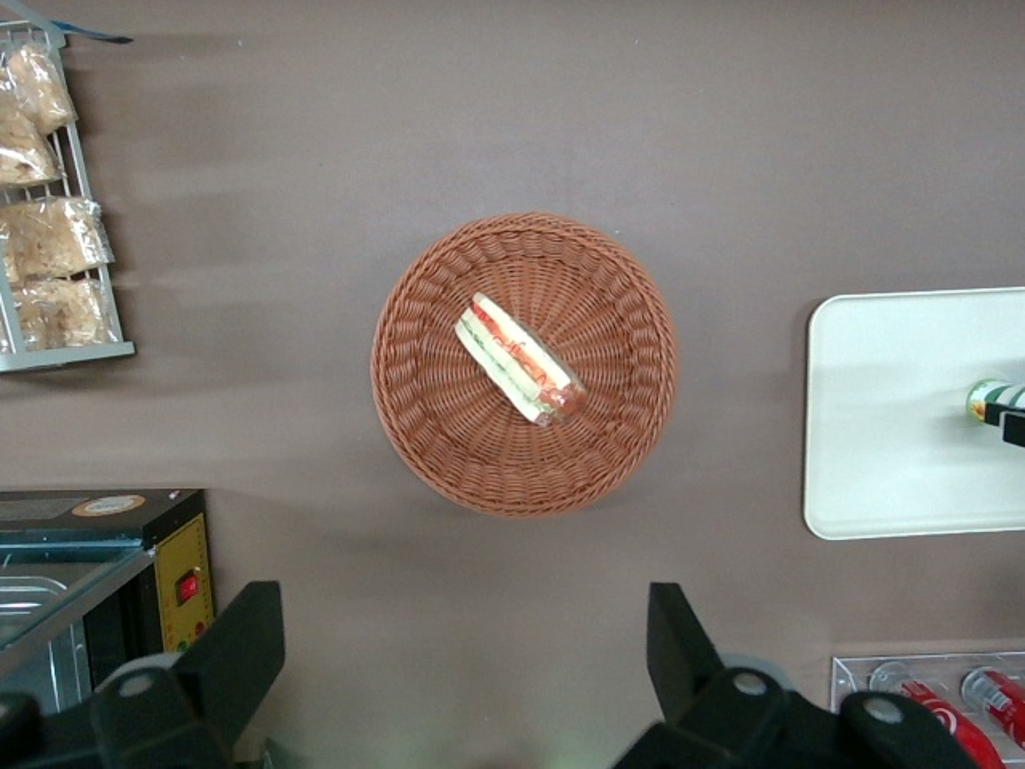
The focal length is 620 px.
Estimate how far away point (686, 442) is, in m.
0.641
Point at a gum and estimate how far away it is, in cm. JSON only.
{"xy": [987, 402], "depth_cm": 60.8}
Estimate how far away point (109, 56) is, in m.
0.568
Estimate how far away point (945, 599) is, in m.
0.671
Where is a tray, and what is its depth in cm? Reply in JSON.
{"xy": [896, 418], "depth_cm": 63.6}
